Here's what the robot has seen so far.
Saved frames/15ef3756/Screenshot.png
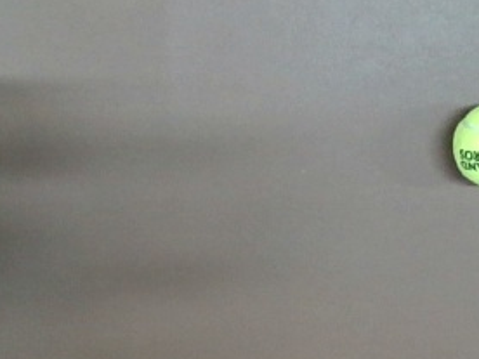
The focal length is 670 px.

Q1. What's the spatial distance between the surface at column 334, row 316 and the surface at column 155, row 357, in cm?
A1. 17.6

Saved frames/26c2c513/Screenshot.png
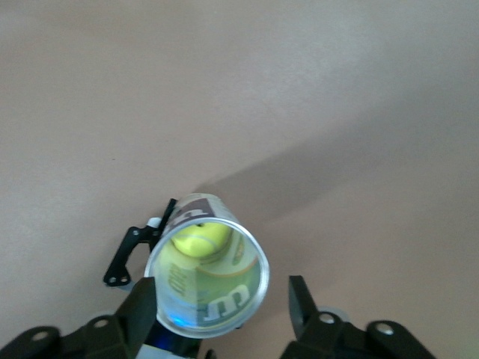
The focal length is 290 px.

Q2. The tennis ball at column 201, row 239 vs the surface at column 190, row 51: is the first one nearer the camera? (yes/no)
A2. yes

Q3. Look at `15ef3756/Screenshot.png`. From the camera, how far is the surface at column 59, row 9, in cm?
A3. 58.9

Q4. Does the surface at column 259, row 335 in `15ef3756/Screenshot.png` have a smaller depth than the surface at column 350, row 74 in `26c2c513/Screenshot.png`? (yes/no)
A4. no

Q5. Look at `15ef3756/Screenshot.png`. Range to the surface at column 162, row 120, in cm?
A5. 59.6

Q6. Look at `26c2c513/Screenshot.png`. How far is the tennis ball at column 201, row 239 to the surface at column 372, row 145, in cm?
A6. 26.6

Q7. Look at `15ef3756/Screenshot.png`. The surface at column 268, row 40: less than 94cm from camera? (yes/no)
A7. yes

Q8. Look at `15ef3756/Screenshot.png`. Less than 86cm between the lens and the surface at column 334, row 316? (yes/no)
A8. yes

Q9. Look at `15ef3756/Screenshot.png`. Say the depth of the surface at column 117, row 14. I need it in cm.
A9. 58.5

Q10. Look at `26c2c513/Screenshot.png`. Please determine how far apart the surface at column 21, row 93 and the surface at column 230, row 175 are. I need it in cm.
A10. 26.8

